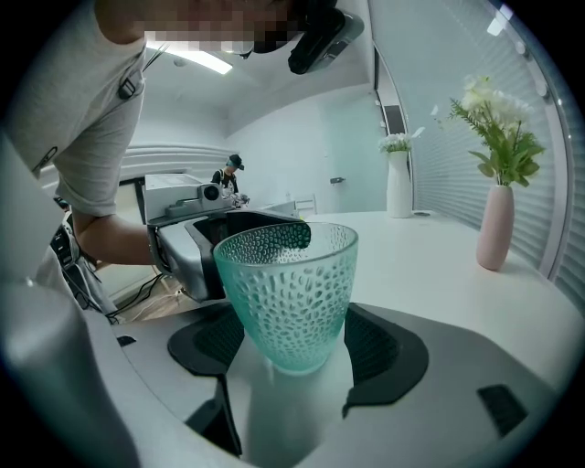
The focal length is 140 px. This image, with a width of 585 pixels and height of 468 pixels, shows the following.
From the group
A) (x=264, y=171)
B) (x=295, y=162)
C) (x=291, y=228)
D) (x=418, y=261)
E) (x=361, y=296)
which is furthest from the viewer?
(x=264, y=171)

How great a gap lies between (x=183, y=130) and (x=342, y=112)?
2.901 meters

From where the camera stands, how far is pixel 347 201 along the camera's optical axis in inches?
80.67

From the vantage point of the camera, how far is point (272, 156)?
2367 mm

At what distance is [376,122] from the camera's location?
146.4 centimetres

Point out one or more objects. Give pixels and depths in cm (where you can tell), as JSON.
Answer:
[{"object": "pink vase", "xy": [495, 233]}, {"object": "tall white vase", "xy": [399, 191], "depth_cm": 40.2}]

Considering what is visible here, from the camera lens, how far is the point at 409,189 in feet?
1.285

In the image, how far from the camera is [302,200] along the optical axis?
2407 mm

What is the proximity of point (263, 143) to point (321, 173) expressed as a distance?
1.308m

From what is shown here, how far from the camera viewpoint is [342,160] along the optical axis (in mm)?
1880

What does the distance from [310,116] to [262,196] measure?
5.639ft

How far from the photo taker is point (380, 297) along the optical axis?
0.140 m

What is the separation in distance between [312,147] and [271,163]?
842 mm

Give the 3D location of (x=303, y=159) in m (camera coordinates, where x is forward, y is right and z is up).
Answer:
(2.140, 0.172, 1.261)

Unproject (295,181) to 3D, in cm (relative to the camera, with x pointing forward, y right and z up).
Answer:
(233.6, 3.6, 93.8)

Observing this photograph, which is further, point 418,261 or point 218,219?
point 418,261

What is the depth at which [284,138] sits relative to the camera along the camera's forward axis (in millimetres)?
2152
